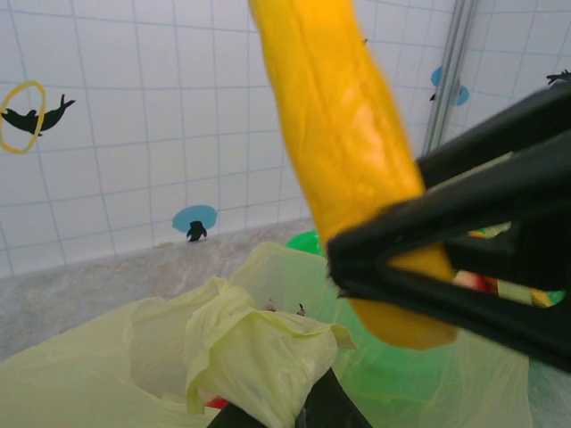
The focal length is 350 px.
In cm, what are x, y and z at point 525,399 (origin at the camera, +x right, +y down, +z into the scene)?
(27.1, 20.7, 38.9)

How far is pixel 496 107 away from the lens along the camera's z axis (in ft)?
2.565

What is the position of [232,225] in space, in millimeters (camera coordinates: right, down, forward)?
(-110, 20, 742)

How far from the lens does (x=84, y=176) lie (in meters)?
0.566

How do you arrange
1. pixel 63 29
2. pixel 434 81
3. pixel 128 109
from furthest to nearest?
pixel 434 81 > pixel 128 109 > pixel 63 29

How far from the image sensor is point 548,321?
3.42 inches

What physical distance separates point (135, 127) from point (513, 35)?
783mm

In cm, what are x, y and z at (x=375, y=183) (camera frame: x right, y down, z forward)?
(2.4, -0.9, 9.1)

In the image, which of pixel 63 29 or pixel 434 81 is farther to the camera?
pixel 434 81

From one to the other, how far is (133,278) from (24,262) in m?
0.191

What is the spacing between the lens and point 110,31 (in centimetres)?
50.5

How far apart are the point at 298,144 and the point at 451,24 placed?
0.912 metres

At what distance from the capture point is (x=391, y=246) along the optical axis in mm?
89

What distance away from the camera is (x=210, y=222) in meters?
0.715

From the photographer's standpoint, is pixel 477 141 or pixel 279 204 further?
pixel 279 204

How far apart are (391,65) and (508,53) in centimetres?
24.6

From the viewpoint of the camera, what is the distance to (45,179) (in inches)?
21.26

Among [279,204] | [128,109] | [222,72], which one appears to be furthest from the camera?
[279,204]

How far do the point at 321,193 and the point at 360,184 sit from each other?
0.011 metres

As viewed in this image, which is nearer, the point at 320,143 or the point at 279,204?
the point at 320,143

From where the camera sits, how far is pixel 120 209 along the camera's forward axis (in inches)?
24.28

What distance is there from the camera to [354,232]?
93 millimetres

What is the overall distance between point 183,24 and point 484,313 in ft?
1.978
